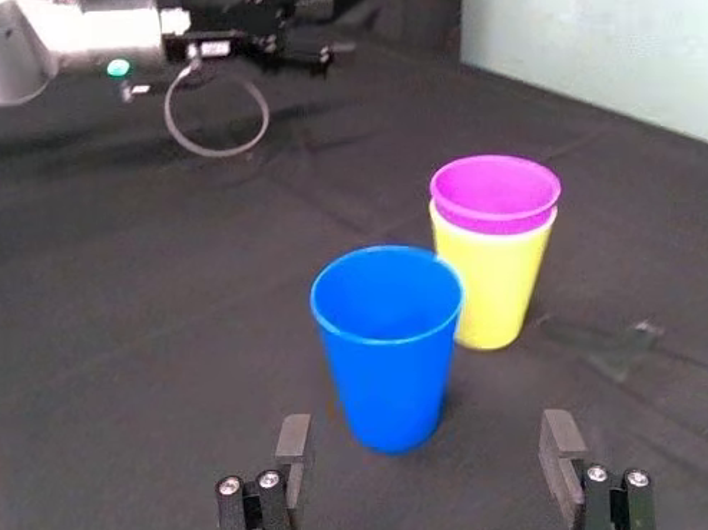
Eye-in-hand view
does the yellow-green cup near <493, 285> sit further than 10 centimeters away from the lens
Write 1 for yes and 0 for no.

1

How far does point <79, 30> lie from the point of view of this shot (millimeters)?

415 millimeters.

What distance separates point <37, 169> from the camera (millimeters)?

546 millimeters.

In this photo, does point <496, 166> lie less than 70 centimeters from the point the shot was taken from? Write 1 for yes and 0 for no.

1

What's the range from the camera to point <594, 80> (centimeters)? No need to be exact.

90 centimeters.

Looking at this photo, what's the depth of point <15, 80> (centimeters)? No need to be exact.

43 centimeters.

